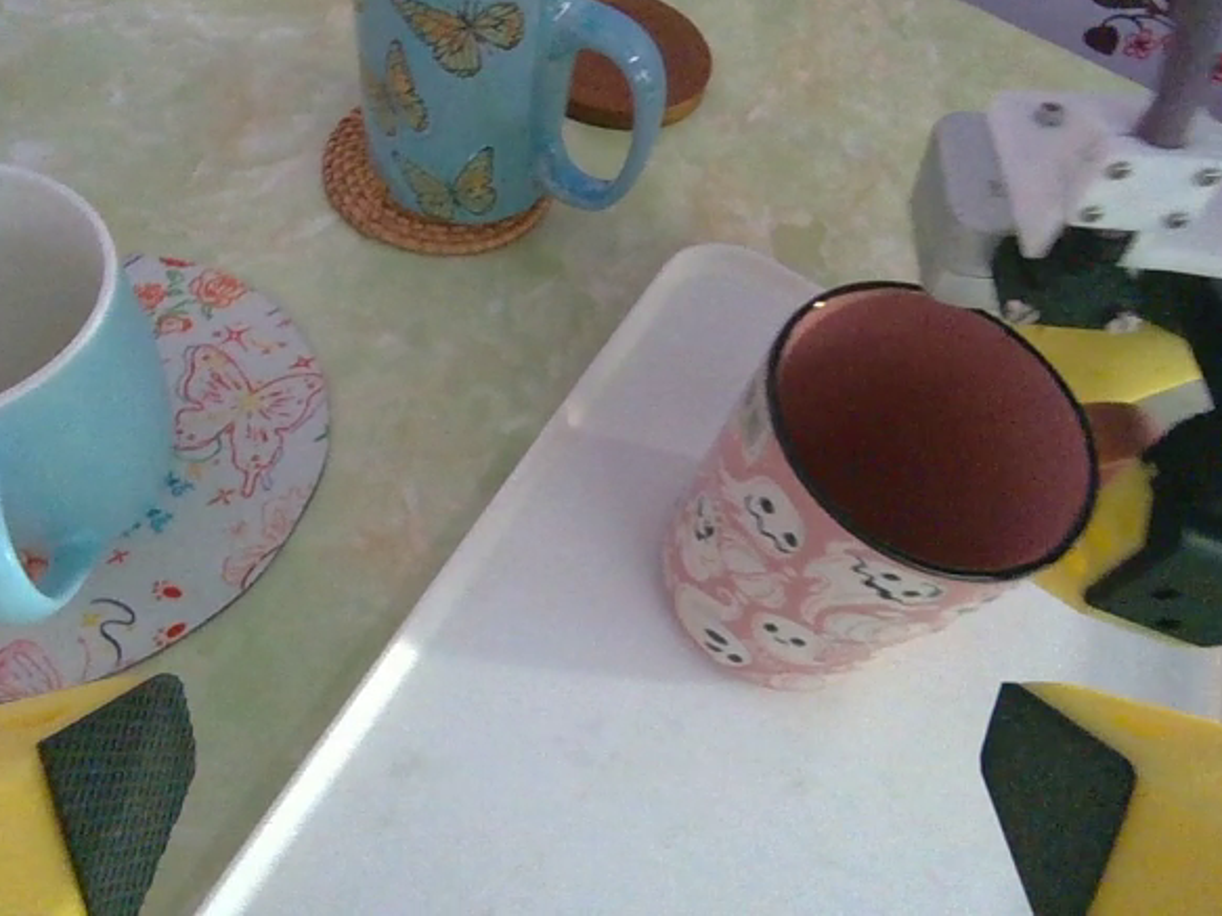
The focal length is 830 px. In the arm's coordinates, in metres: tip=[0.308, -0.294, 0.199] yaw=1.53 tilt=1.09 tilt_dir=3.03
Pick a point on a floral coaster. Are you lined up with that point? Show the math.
Floral coaster: pixel (219, 455)
Spot straight below the gripper: (500, 833)
Offset right in the picture ≈ -0.110 m
Offset up in the picture ≈ 0.119 m
Picture right, in the arm's axes = (cos(yaw), sin(yaw)) = (cos(1.53), sin(1.53)) = (0.041, 0.999)
Picture up, in the arm's axes = (-sin(yaw), cos(yaw)) = (-0.999, 0.041)
Move = offset right × picture right + offset up × picture up = -0.110 × (0.041, 0.999) + 0.119 × (-0.999, 0.041) = (-0.123, -0.105) m
New position = tip + move = (0.308, -0.294) + (-0.123, -0.105) = (0.185, -0.399) m
Length of the move = √((-0.123)² + (-0.105)²) = 0.162 m
Lined up (within 0.02 m)? 0.162 ≥ 0.02, so no
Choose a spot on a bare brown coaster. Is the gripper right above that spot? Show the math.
Bare brown coaster: pixel (682, 68)
Spot straight below the gripper: (500, 833)
Offset right in the picture ≈ 0.072 m
Offset up in the picture ≈ 0.369 m
Picture right, in the arm's axes = (cos(yaw), sin(yaw)) = (cos(1.53), sin(1.53)) = (0.041, 0.999)
Picture up, in the arm's axes = (-sin(yaw), cos(yaw)) = (-0.999, 0.041)
Move = offset right × picture right + offset up × picture up = 0.072 × (0.041, 0.999) + 0.369 × (-0.999, 0.041) = (-0.366, 0.087) m
New position = tip + move = (0.308, -0.294) + (-0.366, 0.087) = (-0.058, -0.207) m
Length of the move = √((-0.366)² + 0.087²) = 0.376 m
Lined up (within 0.02 m)? 0.376 ≥ 0.02, so no
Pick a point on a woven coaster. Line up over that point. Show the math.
Woven coaster: pixel (437, 237)
Spot straight below the gripper: (500, 833)
Offset right in the picture ≈ -0.045 m
Offset up in the picture ≈ 0.232 m
Picture right, in the arm's axes = (cos(yaw), sin(yaw)) = (cos(1.53), sin(1.53)) = (0.041, 0.999)
Picture up, in the arm's axes = (-sin(yaw), cos(yaw)) = (-0.999, 0.041)
Move = offset right × picture right + offset up × picture up = -0.045 × (0.041, 0.999) + 0.232 × (-0.999, 0.041) = (-0.234, -0.035) m
New position = tip + move = (0.308, -0.294) + (-0.234, -0.035) = (0.074, -0.329) m
Length of the move = √((-0.234)² + (-0.035)²) = 0.237 m
Already lined up (within 0.02 m)? 0.237 ≥ 0.02, so no
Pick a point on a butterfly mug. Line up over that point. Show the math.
Butterfly mug: pixel (468, 38)
Spot straight below the gripper: (500, 833)
Offset right in the picture ≈ -0.032 m
Offset up in the picture ≈ 0.232 m
Picture right, in the arm's axes = (cos(yaw), sin(yaw)) = (cos(1.53), sin(1.53)) = (0.041, 0.999)
Picture up, in the arm's axes = (-sin(yaw), cos(yaw)) = (-0.999, 0.041)
Move = offset right × picture right + offset up × picture up = -0.032 × (0.041, 0.999) + 0.232 × (-0.999, 0.041) = (-0.233, -0.022) m
New position = tip + move = (0.308, -0.294) + (-0.233, -0.022) = (0.075, -0.316) m
Length of the move = √((-0.233)² + (-0.022)²) = 0.234 m
Already lined up (within 0.02 m)? 0.234 ≥ 0.02, so no
